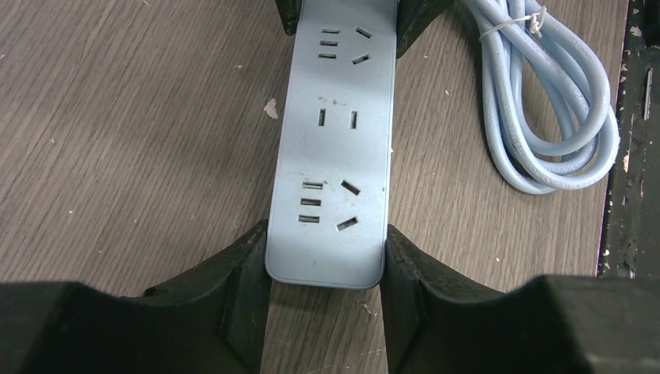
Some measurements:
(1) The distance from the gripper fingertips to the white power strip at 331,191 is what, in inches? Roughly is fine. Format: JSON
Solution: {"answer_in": 1}
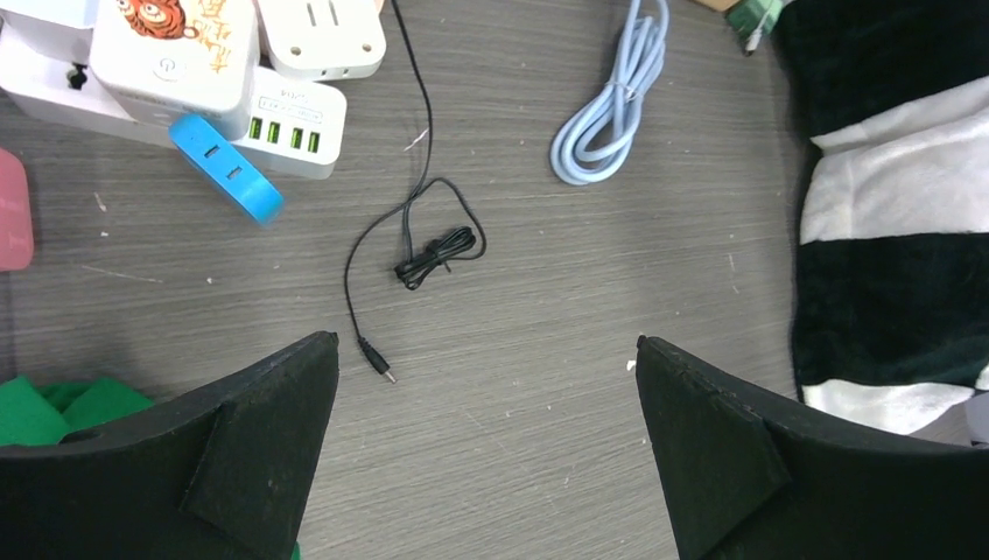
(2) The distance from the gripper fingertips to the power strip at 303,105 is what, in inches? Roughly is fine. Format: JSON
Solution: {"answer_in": 8}
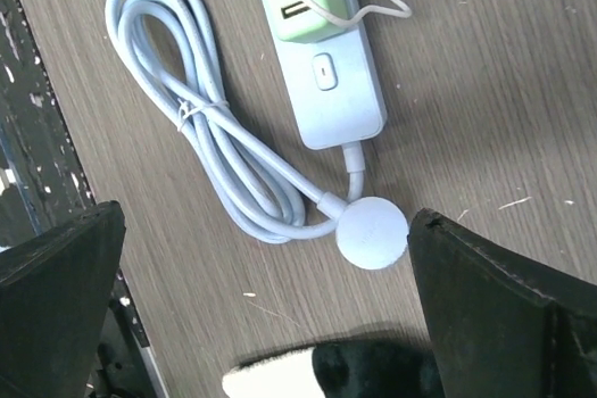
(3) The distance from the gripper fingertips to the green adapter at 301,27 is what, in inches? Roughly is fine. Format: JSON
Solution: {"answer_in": 4}
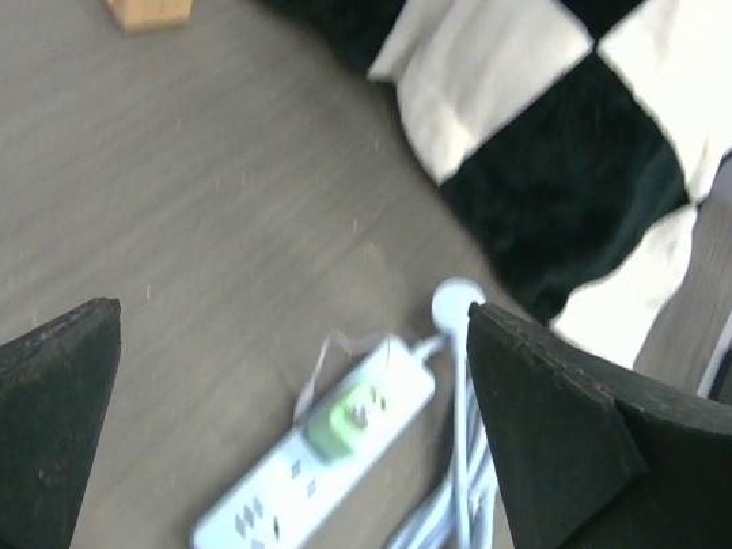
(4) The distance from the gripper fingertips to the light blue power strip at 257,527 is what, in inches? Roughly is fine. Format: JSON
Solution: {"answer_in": 8}
